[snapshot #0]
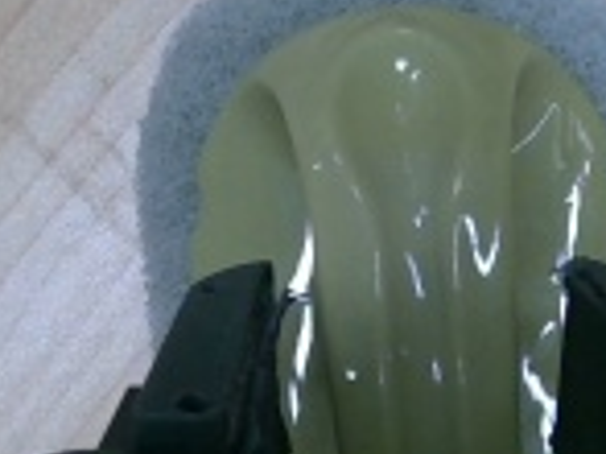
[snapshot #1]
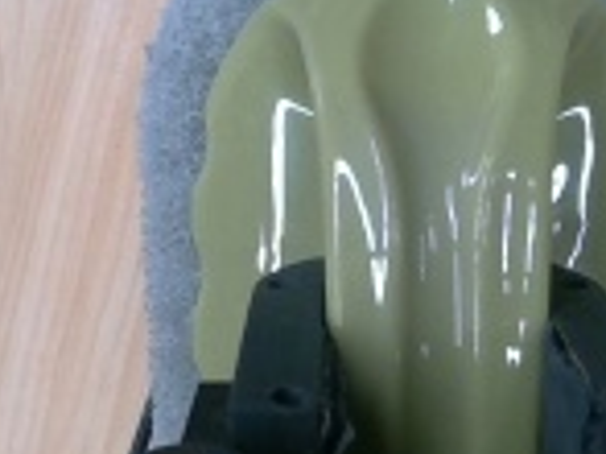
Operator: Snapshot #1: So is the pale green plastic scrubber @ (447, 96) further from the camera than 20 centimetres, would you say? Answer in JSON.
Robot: {"estimate": false}
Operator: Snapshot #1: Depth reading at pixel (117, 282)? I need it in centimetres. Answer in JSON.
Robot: {"estimate_cm": 37.5}
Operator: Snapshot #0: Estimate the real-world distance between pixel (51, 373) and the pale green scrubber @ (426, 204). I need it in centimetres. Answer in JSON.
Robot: {"estimate_cm": 9.1}
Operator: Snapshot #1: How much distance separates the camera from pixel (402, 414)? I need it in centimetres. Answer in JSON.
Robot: {"estimate_cm": 8.8}
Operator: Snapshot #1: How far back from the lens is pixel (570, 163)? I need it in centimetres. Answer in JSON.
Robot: {"estimate_cm": 10.9}
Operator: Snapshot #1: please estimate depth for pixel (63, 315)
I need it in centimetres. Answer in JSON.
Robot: {"estimate_cm": 38.8}
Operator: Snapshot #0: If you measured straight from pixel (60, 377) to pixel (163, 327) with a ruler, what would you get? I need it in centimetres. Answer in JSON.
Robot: {"estimate_cm": 2.1}
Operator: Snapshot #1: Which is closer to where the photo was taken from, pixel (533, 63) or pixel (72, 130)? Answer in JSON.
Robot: {"estimate": "pixel (533, 63)"}
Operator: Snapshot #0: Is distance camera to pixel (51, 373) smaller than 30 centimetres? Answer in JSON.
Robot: {"estimate": true}
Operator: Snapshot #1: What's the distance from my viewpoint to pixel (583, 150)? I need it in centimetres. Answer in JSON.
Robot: {"estimate_cm": 10.8}
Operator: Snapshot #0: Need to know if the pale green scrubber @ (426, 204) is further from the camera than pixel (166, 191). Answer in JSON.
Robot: {"estimate": false}
